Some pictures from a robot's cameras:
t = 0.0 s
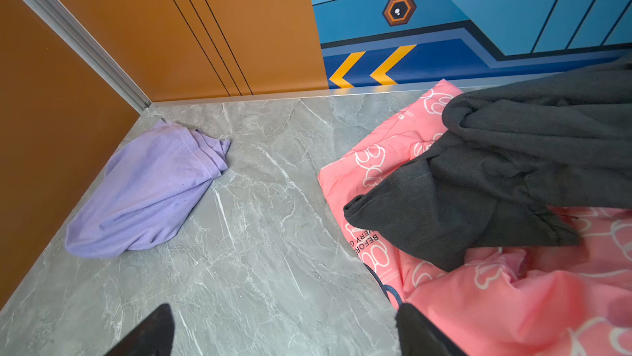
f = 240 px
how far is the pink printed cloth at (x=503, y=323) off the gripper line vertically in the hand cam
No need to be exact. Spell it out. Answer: five centimetres down
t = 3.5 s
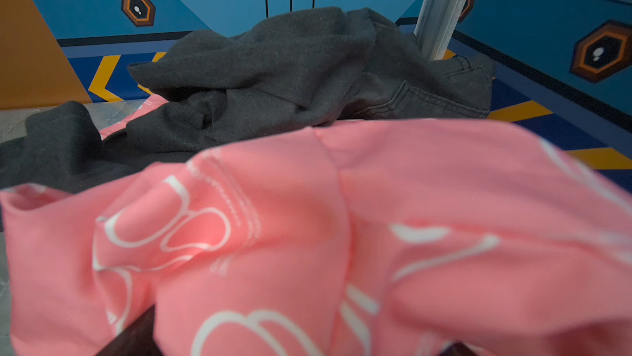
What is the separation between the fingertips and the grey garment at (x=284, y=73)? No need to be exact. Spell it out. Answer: thirteen centimetres
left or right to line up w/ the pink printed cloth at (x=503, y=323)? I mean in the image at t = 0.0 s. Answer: right
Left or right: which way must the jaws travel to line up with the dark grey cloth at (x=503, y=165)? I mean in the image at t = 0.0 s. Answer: right
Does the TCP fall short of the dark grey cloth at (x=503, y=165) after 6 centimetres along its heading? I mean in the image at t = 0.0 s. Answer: yes
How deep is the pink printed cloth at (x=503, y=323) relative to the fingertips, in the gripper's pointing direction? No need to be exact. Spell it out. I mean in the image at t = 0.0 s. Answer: three centimetres
